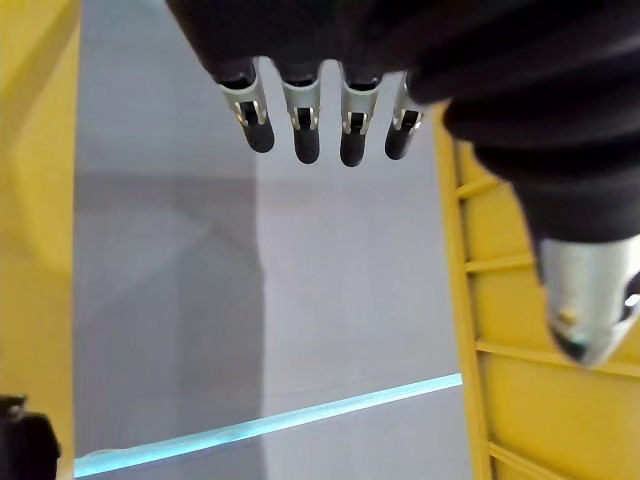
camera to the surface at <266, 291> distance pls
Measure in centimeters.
76.4 centimeters
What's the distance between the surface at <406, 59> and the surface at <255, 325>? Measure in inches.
28.2 inches
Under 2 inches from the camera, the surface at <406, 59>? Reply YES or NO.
NO
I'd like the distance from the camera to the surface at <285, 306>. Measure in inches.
30.5 inches
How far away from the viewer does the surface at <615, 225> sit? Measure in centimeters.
7.2 centimeters
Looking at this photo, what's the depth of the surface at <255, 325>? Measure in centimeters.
74.1 centimeters
